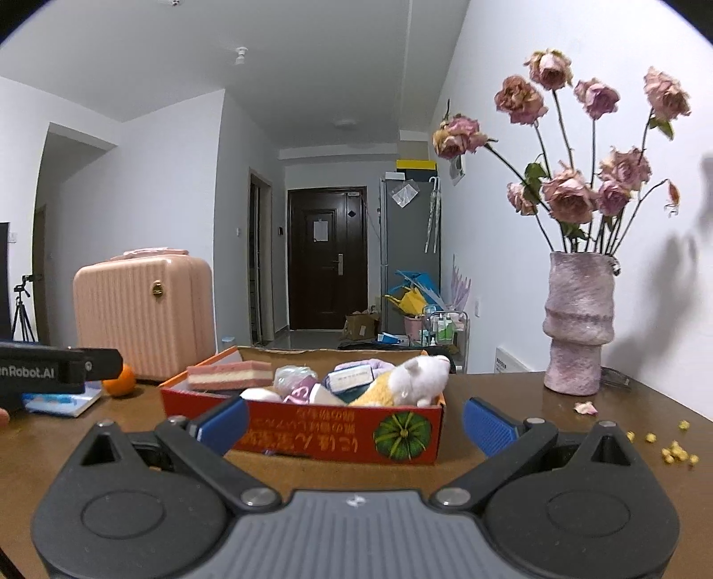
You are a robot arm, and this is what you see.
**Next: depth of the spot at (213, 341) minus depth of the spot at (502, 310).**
Approx. -79.3 cm

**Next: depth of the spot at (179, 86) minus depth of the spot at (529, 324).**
Approx. 100.8 cm

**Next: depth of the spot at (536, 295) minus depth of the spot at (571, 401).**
Approx. 61.3 cm

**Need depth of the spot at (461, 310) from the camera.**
Approx. 223.4 cm

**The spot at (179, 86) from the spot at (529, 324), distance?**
Approx. 332.4 cm

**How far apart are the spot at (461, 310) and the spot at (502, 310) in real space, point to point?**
Approx. 80.2 cm

